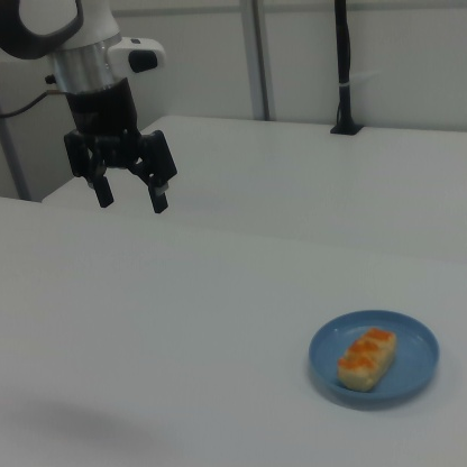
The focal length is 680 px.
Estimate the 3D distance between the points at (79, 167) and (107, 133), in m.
0.10
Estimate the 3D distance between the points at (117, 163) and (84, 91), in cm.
10.0
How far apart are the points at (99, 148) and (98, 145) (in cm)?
0.7
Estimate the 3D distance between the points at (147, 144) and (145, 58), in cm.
9.6
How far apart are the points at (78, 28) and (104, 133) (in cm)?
12.3
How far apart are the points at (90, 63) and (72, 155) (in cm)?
15.7
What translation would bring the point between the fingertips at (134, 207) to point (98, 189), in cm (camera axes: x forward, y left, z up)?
0.0, 4.7, 2.4
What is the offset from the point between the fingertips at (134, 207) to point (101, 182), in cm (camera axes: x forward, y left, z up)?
0.4, 4.4, 3.3
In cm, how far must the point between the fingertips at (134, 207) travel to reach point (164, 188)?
6.3
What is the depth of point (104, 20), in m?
0.75
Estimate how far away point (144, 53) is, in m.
0.78
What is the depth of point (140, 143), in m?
0.82
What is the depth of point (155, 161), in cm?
81.3
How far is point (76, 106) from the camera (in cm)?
79.1
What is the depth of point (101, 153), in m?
0.84
